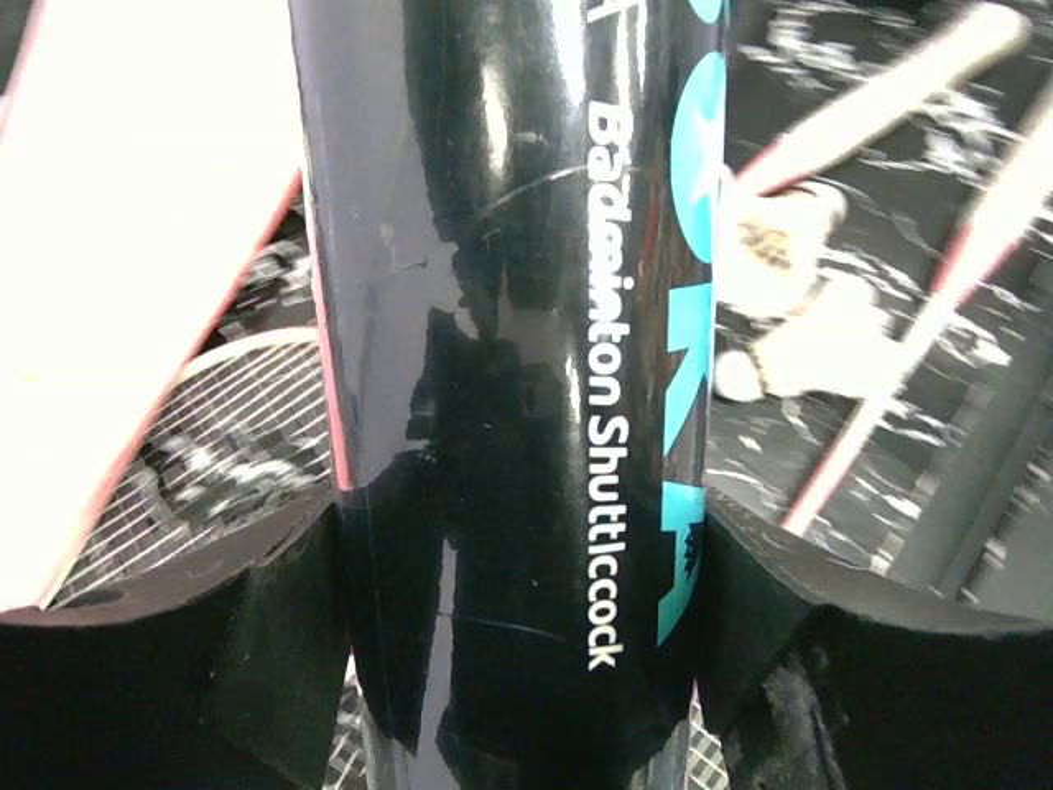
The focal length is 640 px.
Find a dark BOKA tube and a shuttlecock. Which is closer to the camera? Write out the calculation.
Dark BOKA tube: pixel (514, 155), depth ≈ 7.7 cm
Shuttlecock: pixel (834, 349), depth ≈ 32.4 cm
Depths: 7.7 < 32.4
Answer: dark BOKA tube
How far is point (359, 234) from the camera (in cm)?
8.6
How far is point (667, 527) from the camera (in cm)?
9.7
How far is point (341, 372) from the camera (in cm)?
9.5
